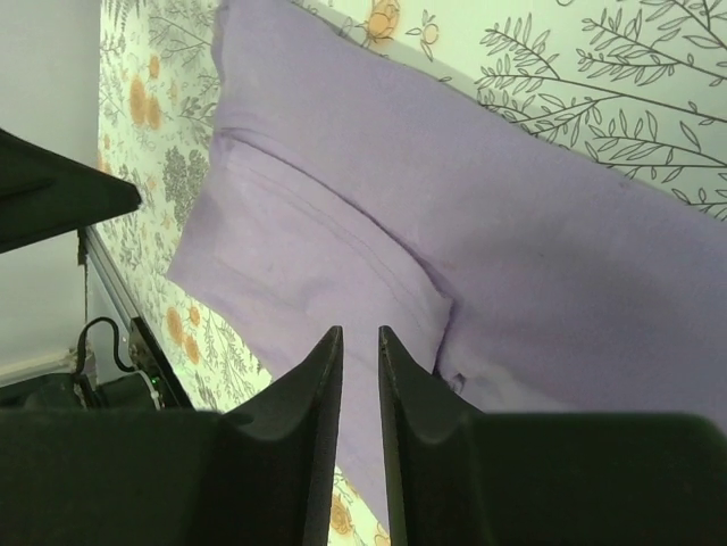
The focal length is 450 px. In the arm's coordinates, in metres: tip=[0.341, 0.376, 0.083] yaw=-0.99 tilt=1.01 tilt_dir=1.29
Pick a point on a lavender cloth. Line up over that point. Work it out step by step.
Lavender cloth: pixel (582, 278)
Going straight down, the gripper lands at: (464, 305)
Offset right in the image: about 0.048 m
Offset up in the image: about 0.019 m
Image right, in the arm's axes = (cos(yaw), sin(yaw)) = (cos(-0.99), sin(-0.99)) = (0.549, -0.836)
Image up, in the arm's axes = (-sin(yaw), cos(yaw)) = (0.836, 0.549)
Move = offset right * image right + offset up * image up = 0.048 * (0.549, -0.836) + 0.019 * (0.836, 0.549) = (0.042, -0.030) m
Target = tip + move = (0.341, 0.376) + (0.042, -0.030) = (0.383, 0.346) m
Length of the move = sqrt(0.042^2 + (-0.030)^2) = 0.052 m
Lined up before moving (within 0.02 m)? 0.052 >= 0.02, so no
